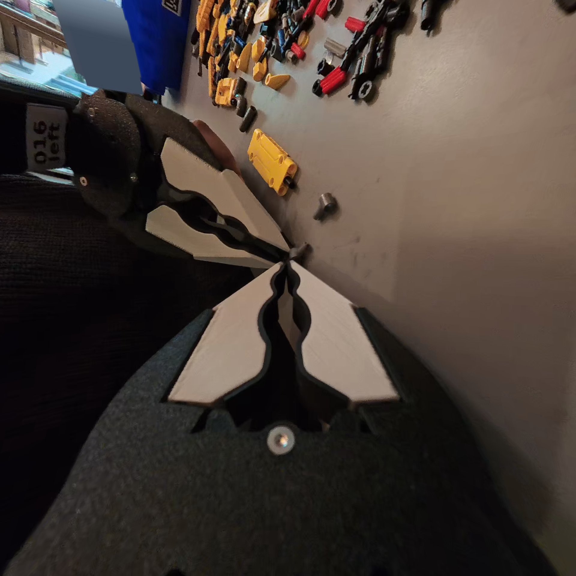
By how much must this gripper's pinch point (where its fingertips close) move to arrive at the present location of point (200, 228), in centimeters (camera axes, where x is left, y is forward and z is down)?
(5.9, 1.0, -2.5)

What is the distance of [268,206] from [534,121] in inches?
6.02

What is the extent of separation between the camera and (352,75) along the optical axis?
0.121 metres

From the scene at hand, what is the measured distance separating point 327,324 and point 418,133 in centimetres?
8.7

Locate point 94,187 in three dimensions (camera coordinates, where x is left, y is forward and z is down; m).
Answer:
(0.133, 0.167, -0.070)

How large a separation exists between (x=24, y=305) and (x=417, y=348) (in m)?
0.244

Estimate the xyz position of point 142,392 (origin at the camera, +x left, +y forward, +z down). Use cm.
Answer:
(4.0, 6.6, 2.9)

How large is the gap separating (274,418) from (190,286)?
16.1cm

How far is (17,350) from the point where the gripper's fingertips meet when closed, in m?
0.188

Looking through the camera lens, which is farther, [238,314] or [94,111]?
[94,111]

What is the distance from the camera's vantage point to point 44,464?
15.0 cm

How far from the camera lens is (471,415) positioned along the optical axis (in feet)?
0.266

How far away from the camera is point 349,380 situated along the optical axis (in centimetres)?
6.9

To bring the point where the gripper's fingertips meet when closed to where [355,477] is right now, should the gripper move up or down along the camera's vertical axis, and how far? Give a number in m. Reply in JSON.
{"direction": "down", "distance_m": 0.051}

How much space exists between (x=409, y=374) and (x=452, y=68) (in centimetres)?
11.2

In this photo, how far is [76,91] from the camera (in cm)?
379.4

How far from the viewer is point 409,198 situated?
102 millimetres

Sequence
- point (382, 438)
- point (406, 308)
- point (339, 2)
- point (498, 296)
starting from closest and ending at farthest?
point (382, 438), point (498, 296), point (406, 308), point (339, 2)

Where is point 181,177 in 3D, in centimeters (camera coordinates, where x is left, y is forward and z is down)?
(6.8, 15.3, -7.0)

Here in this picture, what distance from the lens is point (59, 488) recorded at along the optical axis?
0.505 feet

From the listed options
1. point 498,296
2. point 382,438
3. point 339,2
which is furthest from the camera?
point 339,2

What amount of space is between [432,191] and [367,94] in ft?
0.205

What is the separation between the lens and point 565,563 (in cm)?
6.3

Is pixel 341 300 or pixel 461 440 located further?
pixel 341 300

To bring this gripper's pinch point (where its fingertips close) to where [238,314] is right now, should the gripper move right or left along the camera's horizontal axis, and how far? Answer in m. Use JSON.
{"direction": "left", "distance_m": 0.019}

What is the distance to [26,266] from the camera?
175mm

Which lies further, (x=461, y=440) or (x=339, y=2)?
(x=339, y=2)
